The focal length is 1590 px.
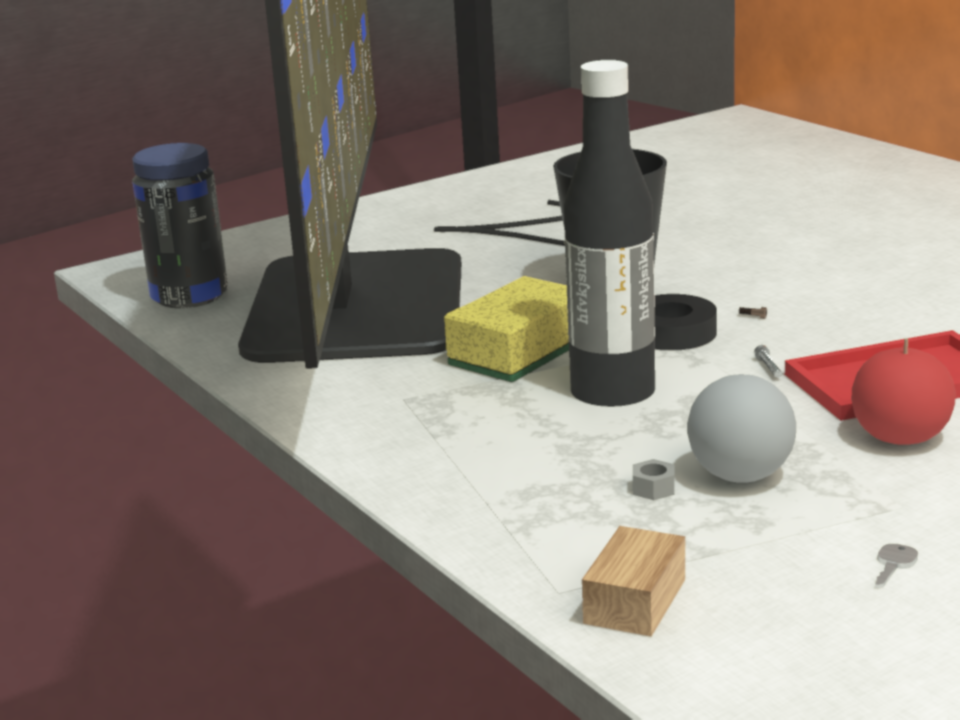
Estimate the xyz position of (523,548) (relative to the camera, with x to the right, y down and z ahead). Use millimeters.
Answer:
(25, 110, 926)

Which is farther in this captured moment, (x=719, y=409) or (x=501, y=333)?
(x=501, y=333)

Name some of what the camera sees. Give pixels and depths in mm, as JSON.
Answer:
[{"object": "monitor", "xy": [323, 207], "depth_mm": 1070}, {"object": "block", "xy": [634, 580], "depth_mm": 835}]

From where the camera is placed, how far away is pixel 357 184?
131.2cm

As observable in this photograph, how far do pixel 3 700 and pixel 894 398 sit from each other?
1.40 m

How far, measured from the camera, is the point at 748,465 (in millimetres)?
954

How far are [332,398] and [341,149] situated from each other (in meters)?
0.20

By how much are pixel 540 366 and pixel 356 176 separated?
257 mm

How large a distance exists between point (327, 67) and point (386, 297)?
22.3 cm

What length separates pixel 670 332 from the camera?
1.17 m

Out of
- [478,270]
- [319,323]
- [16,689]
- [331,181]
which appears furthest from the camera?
[16,689]

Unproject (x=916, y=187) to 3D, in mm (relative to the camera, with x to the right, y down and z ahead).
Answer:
(414, -163, 1505)

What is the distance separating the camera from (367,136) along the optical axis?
1.43 metres

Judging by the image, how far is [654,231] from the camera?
126.8cm

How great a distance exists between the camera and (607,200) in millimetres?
1041

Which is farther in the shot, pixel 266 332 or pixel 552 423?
pixel 266 332

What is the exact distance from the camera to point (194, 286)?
1309 mm

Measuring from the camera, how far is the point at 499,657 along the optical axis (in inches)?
80.21
